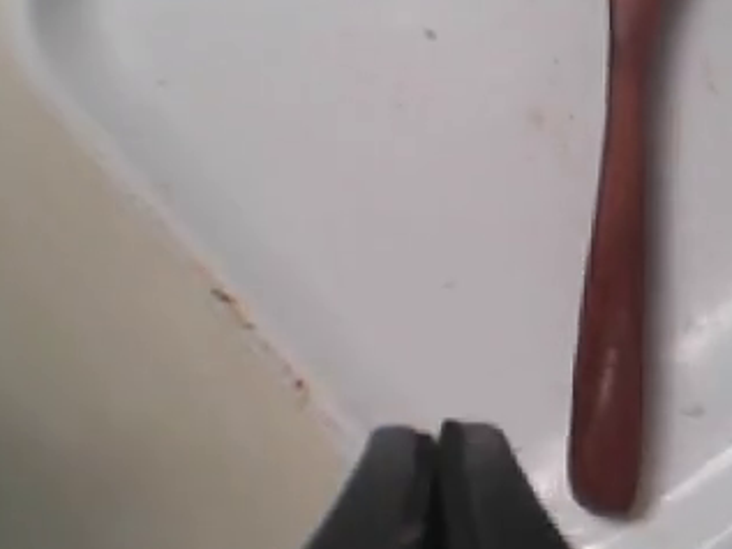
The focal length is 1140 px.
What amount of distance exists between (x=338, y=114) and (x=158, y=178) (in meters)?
0.043

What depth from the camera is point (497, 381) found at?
0.792 ft

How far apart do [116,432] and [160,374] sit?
0.71 inches

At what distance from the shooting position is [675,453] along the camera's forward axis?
0.765ft

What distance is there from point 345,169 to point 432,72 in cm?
2.8

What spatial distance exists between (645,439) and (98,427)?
124 mm

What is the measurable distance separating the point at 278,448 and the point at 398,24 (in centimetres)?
9.8

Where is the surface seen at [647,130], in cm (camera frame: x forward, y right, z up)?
(22.3, 5.6, 2.9)

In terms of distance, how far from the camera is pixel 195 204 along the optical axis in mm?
252

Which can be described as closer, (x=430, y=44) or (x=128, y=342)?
(x=430, y=44)

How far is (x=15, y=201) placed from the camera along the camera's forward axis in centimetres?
26.4

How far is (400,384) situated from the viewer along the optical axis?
248mm

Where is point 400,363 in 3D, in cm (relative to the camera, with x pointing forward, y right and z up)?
(24.7, 0.8, -1.9)

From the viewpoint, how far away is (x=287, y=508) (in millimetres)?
261

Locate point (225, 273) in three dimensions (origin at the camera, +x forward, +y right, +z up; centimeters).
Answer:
(25.3, -3.1, 0.0)

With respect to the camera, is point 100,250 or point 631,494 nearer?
point 631,494

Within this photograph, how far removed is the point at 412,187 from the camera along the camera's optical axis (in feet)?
0.783

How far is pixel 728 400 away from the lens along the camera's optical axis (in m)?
0.229

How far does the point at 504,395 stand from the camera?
24.2 cm

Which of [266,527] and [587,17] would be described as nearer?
[587,17]
